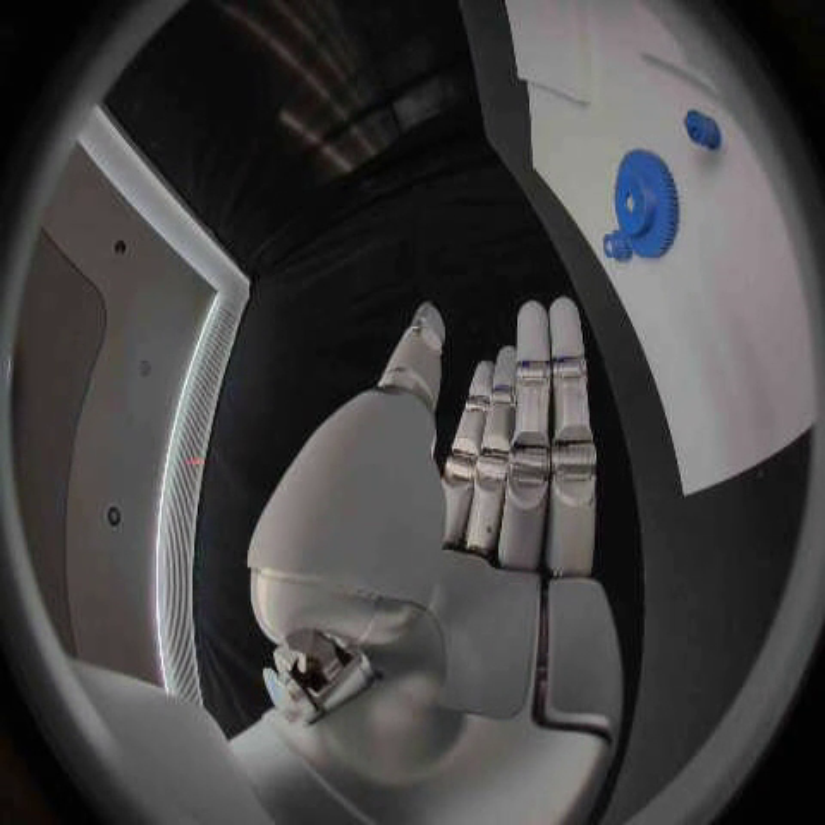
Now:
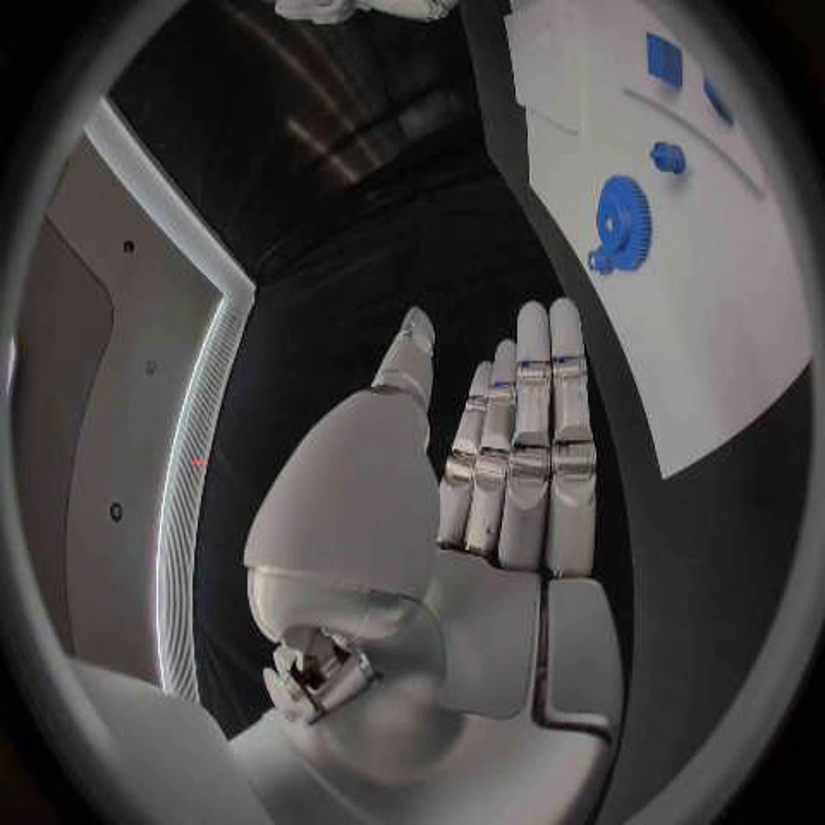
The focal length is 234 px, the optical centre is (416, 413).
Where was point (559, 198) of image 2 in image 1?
[567, 179]
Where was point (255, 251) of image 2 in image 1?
[249, 246]
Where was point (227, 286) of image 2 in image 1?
[222, 282]
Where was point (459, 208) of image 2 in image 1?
[457, 197]
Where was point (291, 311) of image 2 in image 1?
[286, 306]
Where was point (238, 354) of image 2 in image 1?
[233, 351]
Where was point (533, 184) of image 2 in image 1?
[537, 167]
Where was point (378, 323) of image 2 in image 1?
[375, 316]
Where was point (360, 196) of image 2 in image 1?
[354, 186]
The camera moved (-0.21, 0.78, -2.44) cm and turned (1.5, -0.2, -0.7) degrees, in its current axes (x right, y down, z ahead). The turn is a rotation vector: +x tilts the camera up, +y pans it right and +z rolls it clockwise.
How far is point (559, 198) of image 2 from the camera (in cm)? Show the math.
Same point in image 1: (567, 179)
Lens distortion: too large to triangulate
Depth ≈ 20.8 cm
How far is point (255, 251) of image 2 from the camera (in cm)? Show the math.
Same point in image 1: (249, 246)
Lens distortion: too large to triangulate
Depth ≈ 139.1 cm
